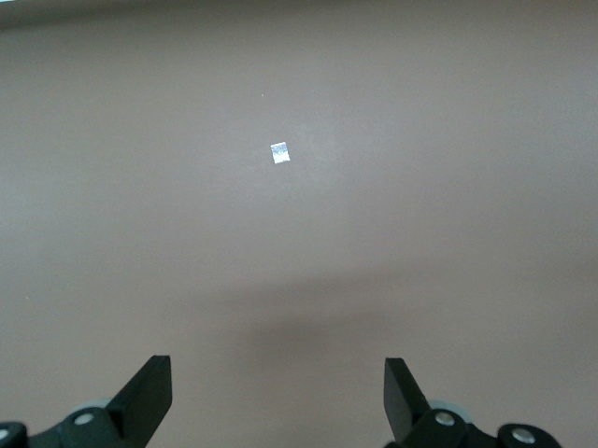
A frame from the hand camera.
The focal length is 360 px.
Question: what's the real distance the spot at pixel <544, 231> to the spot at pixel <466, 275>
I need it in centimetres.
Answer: 14.1 centimetres

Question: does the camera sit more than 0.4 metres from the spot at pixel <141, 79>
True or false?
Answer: true

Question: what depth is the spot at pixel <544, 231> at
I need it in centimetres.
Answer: 57.2 centimetres

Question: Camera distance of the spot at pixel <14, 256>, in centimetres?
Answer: 58.9 centimetres

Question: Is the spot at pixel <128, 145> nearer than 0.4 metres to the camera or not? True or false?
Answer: false

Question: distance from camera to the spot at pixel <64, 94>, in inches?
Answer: 22.3 inches

